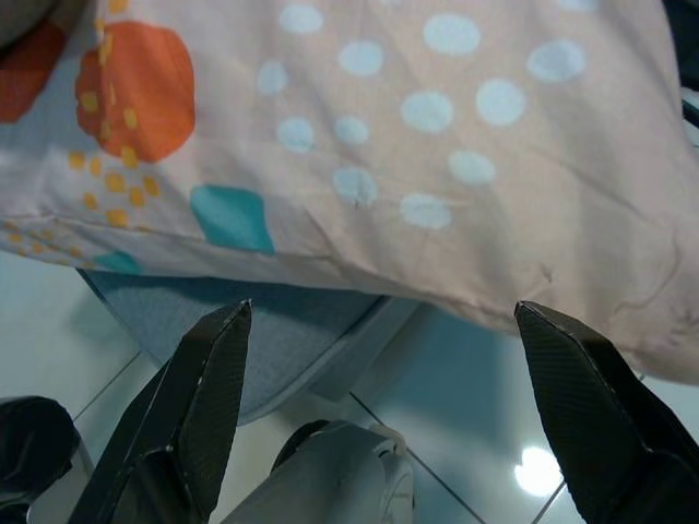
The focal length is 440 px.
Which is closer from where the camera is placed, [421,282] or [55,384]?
[421,282]

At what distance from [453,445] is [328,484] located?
0.369 m

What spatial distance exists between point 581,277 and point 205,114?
156 millimetres

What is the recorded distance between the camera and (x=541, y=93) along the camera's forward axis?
0.449ft

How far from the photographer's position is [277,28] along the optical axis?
0.168 metres

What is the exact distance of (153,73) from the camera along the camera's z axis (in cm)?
19.3

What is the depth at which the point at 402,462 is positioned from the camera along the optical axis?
32.3 cm

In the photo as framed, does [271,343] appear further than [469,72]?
Yes

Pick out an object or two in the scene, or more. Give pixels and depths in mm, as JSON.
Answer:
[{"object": "patterned pillow", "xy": [437, 143], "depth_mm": 147}]

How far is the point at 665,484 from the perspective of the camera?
0.068m

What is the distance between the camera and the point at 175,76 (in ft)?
0.621

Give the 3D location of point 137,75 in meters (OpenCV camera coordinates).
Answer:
(-0.094, -0.080, 0.197)

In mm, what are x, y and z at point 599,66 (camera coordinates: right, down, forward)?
(75, -57, 132)

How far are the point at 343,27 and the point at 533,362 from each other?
127mm

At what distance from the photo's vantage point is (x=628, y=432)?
71 mm

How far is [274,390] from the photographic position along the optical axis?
0.291m

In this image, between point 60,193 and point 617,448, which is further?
point 60,193
